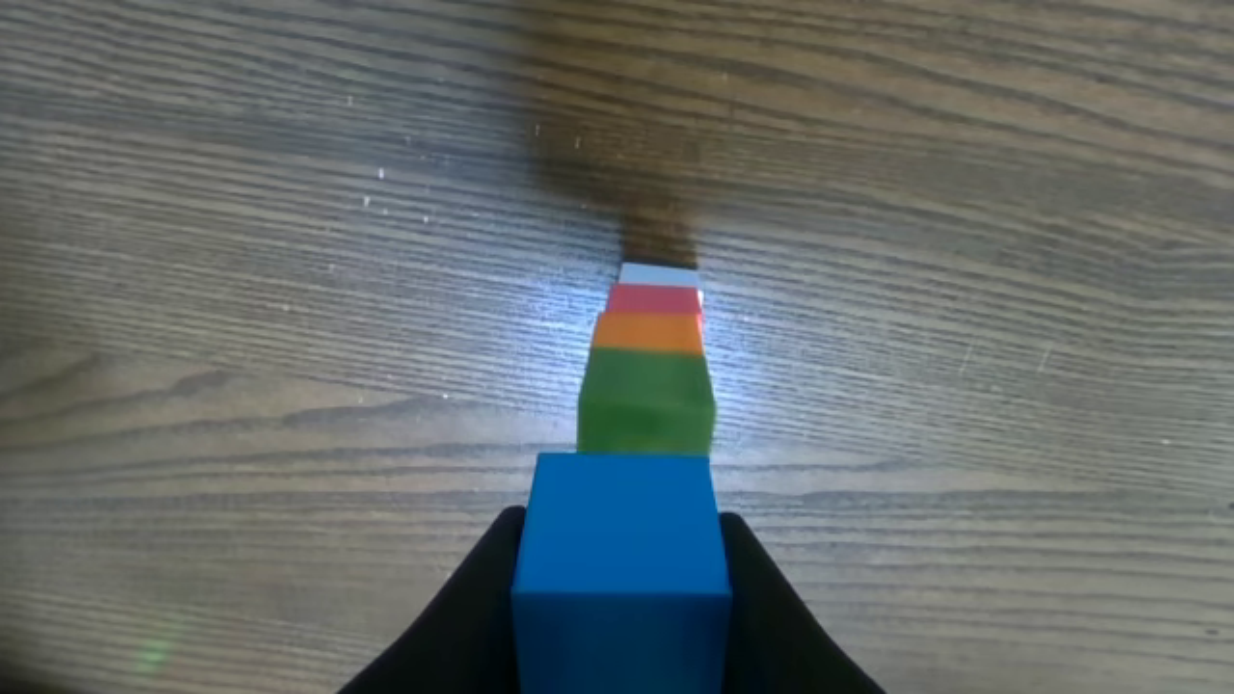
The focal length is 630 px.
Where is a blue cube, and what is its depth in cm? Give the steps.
Pixel: (623, 594)
Edges: (515, 573), (725, 573)
Size in the image = 725 - 515 = 210 px
True size: about 2.6 cm
Distance = focal length * true size / size in the image = 630 * 2.6 / 210 = 7.8 cm
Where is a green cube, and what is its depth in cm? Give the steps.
Pixel: (644, 398)
Edges: (581, 400), (714, 403)
Size in the image = sqrt((714 - 581)^2 + (403 - 400)^2) = 133 px
True size: about 2.8 cm
Distance = focal length * true size / size in the image = 630 * 2.8 / 133 = 13.3 cm
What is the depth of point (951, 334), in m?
0.215
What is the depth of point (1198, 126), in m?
0.189
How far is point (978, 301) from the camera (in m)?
0.211
